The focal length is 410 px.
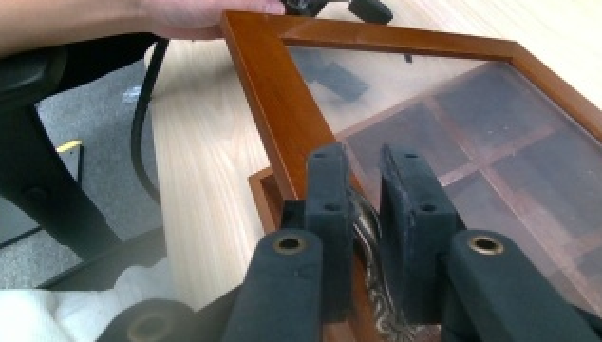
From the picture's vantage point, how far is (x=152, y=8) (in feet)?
1.127

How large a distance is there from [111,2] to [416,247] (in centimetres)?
36.2

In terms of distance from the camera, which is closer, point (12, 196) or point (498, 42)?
point (498, 42)

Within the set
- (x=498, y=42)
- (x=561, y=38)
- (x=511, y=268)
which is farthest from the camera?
(x=561, y=38)

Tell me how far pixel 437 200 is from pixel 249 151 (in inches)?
11.55

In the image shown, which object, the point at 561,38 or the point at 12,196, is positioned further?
the point at 12,196

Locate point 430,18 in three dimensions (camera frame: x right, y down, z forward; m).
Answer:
(0.127, -0.151, 0.393)

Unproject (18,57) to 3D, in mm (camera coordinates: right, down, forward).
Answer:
(-250, -100, 374)

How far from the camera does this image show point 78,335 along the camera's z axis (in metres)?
0.384

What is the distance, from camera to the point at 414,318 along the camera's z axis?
0.275 ft

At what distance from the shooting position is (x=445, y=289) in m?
0.077

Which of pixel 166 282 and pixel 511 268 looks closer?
pixel 511 268

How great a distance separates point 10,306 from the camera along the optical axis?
1.237 feet

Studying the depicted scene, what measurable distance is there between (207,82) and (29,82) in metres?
0.156

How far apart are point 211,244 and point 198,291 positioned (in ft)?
0.120

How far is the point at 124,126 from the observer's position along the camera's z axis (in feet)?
5.399

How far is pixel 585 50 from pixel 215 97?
33.5 centimetres

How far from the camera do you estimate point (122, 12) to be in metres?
0.353

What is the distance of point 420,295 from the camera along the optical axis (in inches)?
3.23

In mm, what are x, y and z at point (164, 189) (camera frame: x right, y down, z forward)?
(-119, 16, 369)

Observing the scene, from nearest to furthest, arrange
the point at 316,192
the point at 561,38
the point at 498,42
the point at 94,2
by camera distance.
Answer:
1. the point at 316,192
2. the point at 498,42
3. the point at 561,38
4. the point at 94,2

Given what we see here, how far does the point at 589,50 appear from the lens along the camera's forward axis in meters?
0.312

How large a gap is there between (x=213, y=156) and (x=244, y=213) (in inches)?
2.88
